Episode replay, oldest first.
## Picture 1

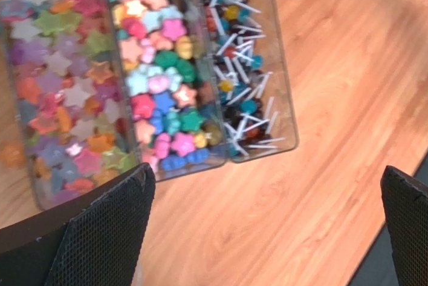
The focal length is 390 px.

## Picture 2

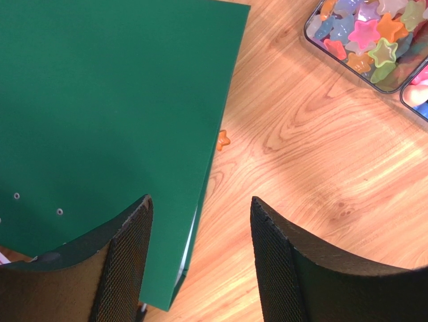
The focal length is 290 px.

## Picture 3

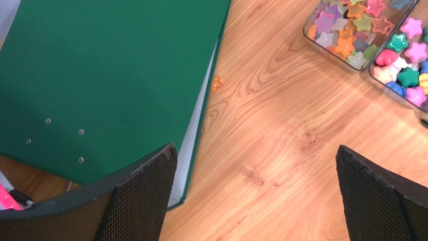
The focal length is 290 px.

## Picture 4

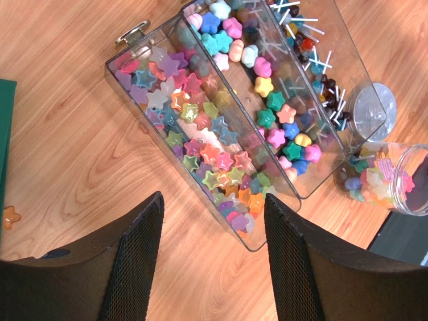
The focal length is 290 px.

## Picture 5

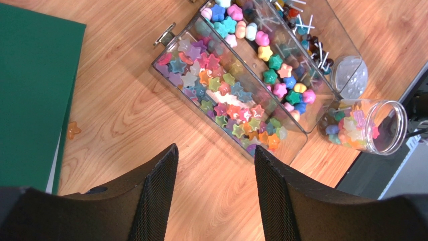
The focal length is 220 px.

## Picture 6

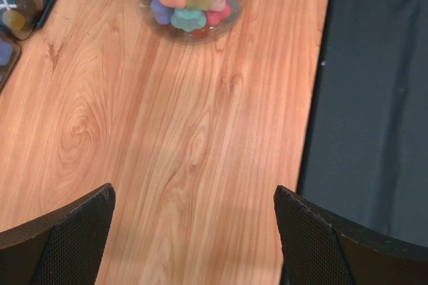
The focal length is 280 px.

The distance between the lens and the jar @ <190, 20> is 18.9 centimeters.
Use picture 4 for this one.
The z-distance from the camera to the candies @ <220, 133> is 32.6 centimeters.
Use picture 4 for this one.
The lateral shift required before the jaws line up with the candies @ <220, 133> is 0.6 centimeters right.
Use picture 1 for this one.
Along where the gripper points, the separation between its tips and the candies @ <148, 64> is 20.4 centimeters.
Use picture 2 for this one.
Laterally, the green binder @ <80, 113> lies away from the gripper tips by 11.8 centimeters left.
